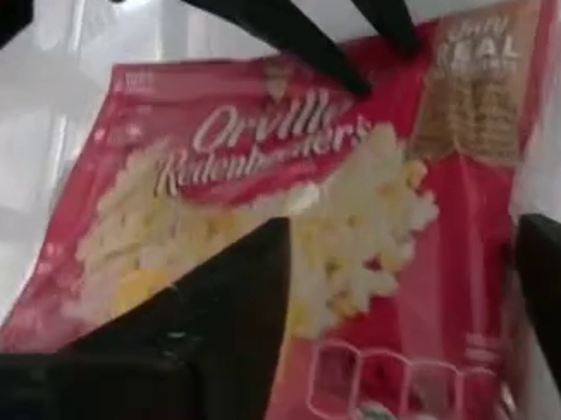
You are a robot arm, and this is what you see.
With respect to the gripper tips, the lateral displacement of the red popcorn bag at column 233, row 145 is 4.1 cm to the left.
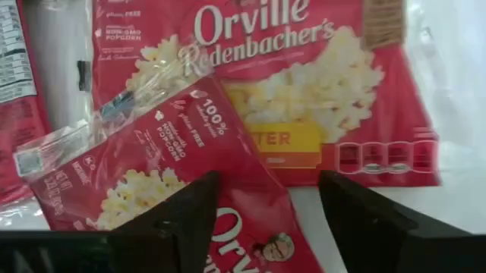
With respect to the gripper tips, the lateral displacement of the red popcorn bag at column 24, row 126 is 12.1 cm to the left.
